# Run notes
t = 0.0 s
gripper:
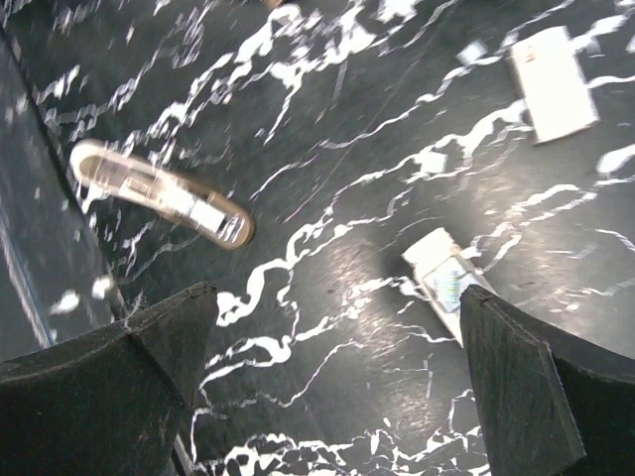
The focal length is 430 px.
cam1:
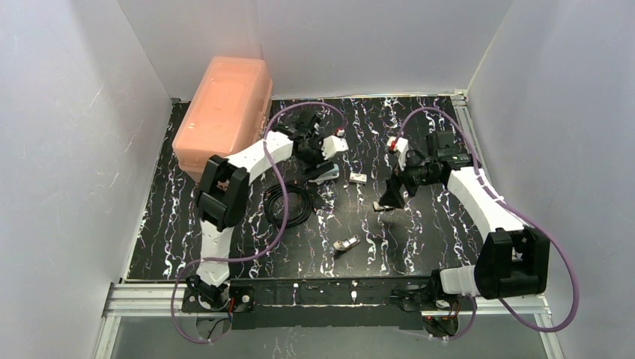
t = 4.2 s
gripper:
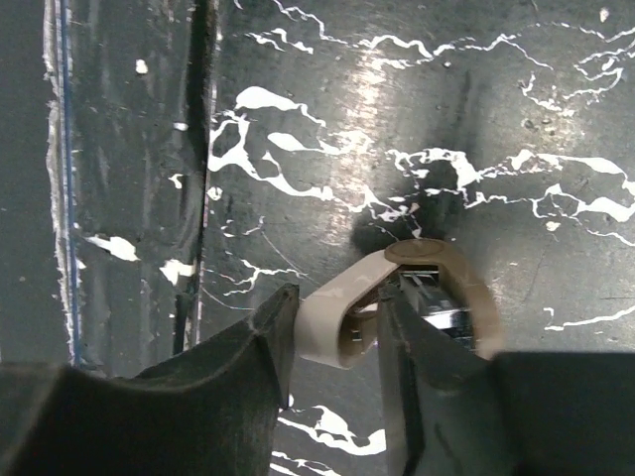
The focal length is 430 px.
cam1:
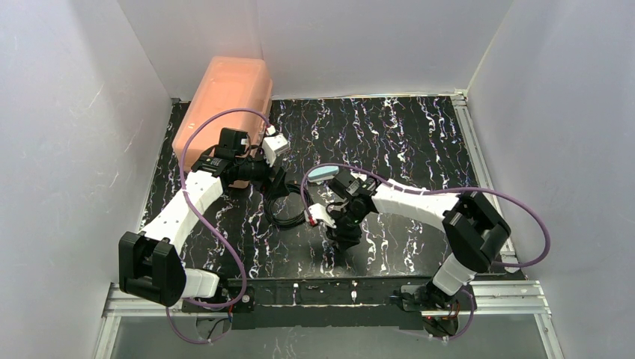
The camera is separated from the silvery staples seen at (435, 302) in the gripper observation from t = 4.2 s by 15 cm.
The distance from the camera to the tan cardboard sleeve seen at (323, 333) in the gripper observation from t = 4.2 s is 14 cm.
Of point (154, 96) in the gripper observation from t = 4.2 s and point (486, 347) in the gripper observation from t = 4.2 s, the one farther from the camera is point (154, 96) in the gripper observation from t = 4.2 s.
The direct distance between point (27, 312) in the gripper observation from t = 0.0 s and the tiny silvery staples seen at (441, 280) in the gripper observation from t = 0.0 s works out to 33 cm.
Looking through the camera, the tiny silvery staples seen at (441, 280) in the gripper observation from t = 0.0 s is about 25 cm away.
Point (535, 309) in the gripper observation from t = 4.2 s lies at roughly 17 cm from the camera.
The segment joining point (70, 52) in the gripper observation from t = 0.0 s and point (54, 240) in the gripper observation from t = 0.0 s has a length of 15 cm.
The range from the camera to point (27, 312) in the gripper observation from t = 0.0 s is 36 cm.
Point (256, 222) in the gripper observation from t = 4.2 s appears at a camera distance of 20 cm.
